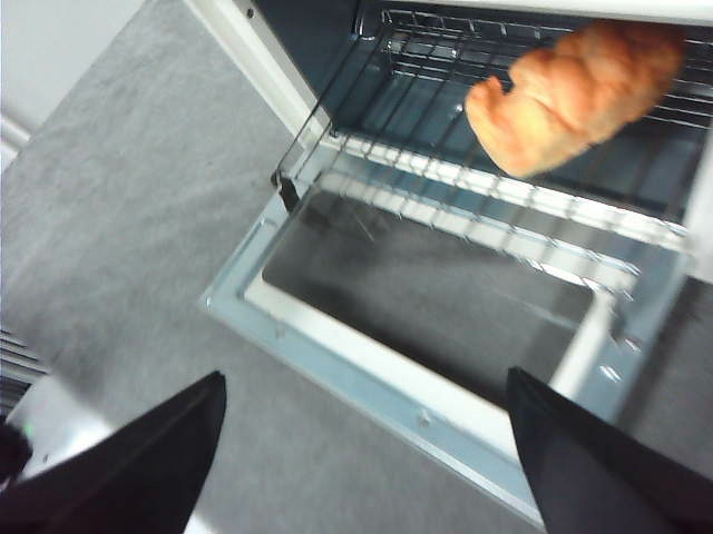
How far does the TCP still need to travel forward to reach the level of the golden-brown bread at (577, 89) in millimeters?

around 157 mm

How far does the TCP still need to travel forward to reach the level of the oven at (404, 272) in millimeters?

around 248 mm

What lateral correction lines the TCP up with the golden-brown bread at (577, 89) in millimeters?

right: 103 mm

How far is the golden-brown bread at (577, 89) from the tool's pointing line, up or down, in the wrist camera image in millimeters?

up: 63 mm

